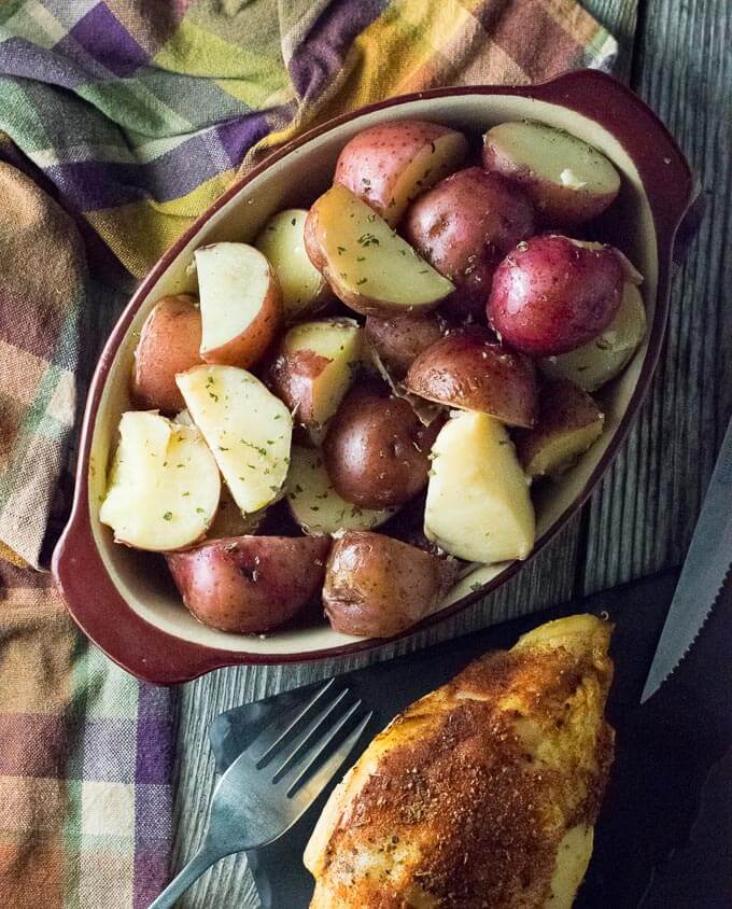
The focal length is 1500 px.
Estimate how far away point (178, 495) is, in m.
0.457
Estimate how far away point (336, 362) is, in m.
0.455
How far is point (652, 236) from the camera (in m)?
0.467
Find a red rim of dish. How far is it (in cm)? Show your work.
Position in the image: (194, 656)
Opposite edges: (86, 630), (659, 122)
Apparent size = sqrt((659 - 86)^2 + (630 - 122)^2) = 766 px
Physical size: about 23.6 cm
Depth = focal length * physical size / apparent size = 1500 * 23.6 / 766 = 46.2 cm
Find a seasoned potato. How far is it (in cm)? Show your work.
Position in the image: (250, 579)
Opposite edges: (179, 588), (323, 569)
Apparent size = sqrt((323 - 179)^2 + (588 - 569)^2) = 145 px
Physical size: about 4.4 cm
Depth = focal length * physical size / apparent size = 1500 * 4.4 / 145 = 45.5 cm
